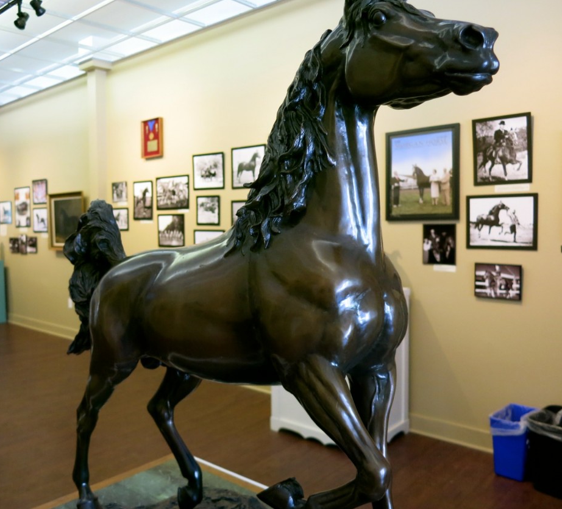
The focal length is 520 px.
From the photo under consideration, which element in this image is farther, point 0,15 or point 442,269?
point 0,15

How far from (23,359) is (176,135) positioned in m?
2.99

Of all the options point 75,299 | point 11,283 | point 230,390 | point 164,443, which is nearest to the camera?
point 75,299

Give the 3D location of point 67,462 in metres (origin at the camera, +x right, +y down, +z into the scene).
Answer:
(-1.27, 1.23, 3.07)

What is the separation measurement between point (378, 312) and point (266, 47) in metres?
3.85

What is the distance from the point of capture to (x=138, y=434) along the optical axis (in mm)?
3472

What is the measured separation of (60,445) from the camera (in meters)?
3.30

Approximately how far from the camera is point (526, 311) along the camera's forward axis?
3.14 m

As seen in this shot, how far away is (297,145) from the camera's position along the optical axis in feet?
3.72

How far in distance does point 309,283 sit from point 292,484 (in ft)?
1.71

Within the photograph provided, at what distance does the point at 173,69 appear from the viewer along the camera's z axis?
531 centimetres

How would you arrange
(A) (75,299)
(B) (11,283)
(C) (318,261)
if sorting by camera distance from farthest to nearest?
(B) (11,283), (A) (75,299), (C) (318,261)

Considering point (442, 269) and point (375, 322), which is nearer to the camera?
point (375, 322)

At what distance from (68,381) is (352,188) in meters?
4.39

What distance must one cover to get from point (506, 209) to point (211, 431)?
2.41 meters

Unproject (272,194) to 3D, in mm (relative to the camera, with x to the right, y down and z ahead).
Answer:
(-19, -137, 1174)

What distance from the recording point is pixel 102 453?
125 inches

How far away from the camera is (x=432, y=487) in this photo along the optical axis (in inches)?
109

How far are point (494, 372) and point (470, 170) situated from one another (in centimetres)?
129

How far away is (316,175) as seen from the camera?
1150 millimetres

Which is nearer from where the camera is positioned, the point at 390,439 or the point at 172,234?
the point at 390,439

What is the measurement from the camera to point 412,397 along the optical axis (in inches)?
144

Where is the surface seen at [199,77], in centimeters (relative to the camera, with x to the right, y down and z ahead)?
(-81, -174, 507)
